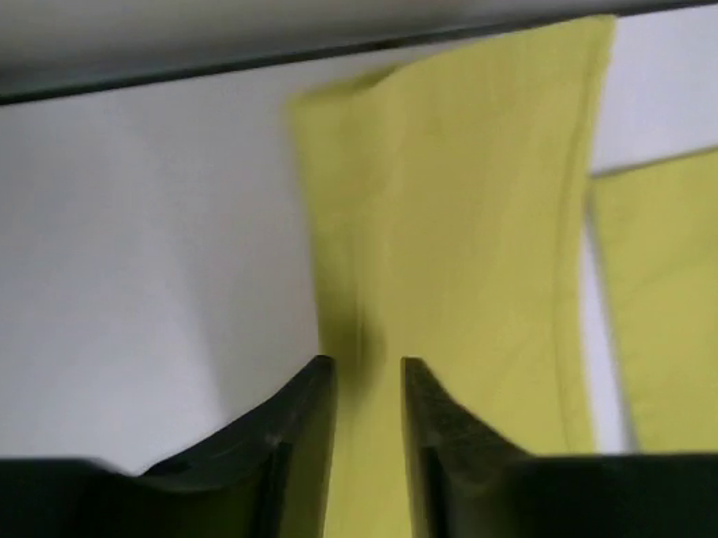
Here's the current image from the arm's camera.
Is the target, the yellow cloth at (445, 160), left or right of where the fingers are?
Right, that's it.

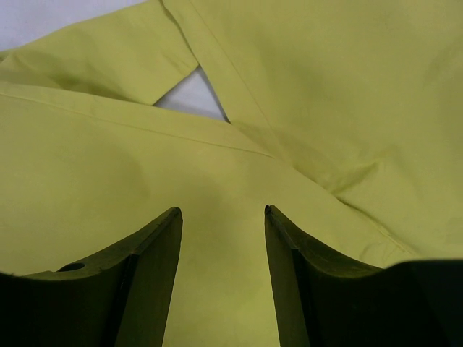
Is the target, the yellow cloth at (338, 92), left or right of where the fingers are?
Right, that's it.

